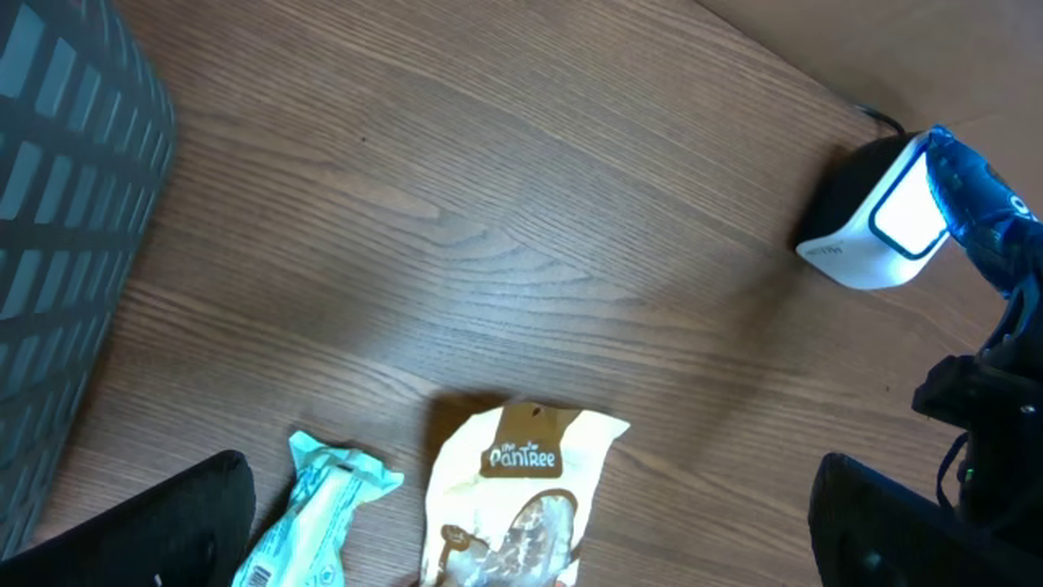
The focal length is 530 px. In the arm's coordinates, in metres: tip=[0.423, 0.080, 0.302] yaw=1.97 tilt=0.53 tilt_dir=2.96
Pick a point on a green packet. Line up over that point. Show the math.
Green packet: at (346, 480)
Spot straight below the gripper: (394, 332)
Gap right in the image ≈ -0.033 m
Gap up in the image ≈ -0.092 m
Image right, in the arm's axes = (cos(yaw), sin(yaw)) = (cos(1.97), sin(1.97)) = (-0.389, 0.921)
Image up, in the arm's axes = (-sin(yaw), cos(yaw)) = (-0.921, -0.389)
Move = gap right * image right + gap up * image up = -0.033 * (-0.389, 0.921) + (-0.092) * (-0.921, -0.389) = (0.098, 0.005) m
New position = tip + move = (0.423, 0.080) + (0.098, 0.005) = (0.521, 0.085) m
Length of the move = sqrt(0.098^2 + 0.005^2) = 0.098 m
Lined up to begin with (within 0.02 m)? 0.098 >= 0.02, so no
